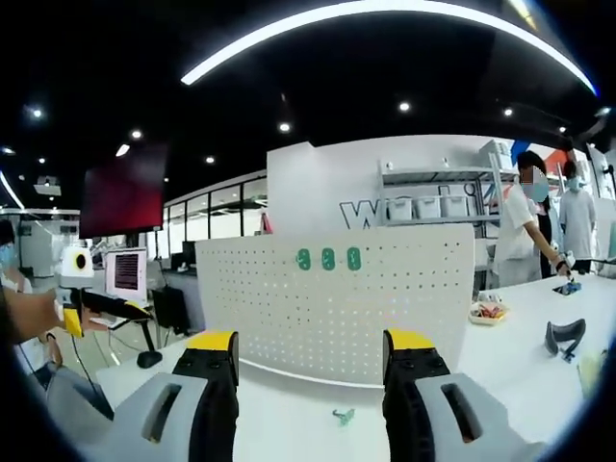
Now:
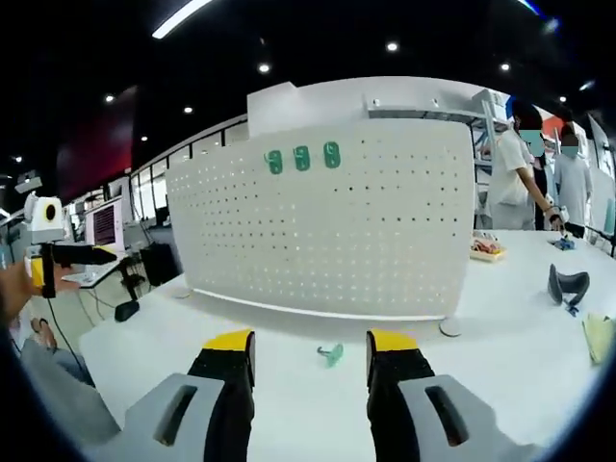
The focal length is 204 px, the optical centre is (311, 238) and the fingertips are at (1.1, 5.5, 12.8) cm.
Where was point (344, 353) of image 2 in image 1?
[356, 415]
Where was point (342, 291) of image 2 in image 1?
[356, 357]
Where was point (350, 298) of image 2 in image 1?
[363, 364]
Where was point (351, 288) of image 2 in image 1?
[364, 355]
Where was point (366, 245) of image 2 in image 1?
[379, 321]
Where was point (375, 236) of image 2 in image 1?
[388, 314]
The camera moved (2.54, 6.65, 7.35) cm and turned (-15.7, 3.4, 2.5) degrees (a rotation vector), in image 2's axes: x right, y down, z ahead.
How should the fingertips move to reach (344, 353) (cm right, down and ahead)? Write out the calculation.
Same point in image 1: (356, 415)
Lens distortion: too large to triangulate
Depth by eye: about 29.9 cm
Right of the camera: about 5.6 cm
Down from the camera: about 19.3 cm
Offset = (right, down, depth) - fingertips = (5.6, 19.3, 29.9) - (1.1, 5.5, 12.8) = (4.5, 13.8, 17.1) cm
Between the fingers? no
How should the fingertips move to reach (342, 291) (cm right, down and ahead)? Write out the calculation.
Same point in image 1: (356, 357)
Lens distortion: too large to triangulate
Depth by eye: about 38.1 cm
Right of the camera: about 6.0 cm
Down from the camera: about 10.2 cm
Offset = (right, down, depth) - fingertips = (6.0, 10.2, 38.1) - (1.1, 5.5, 12.8) = (4.9, 4.7, 25.3) cm
Between the fingers? no
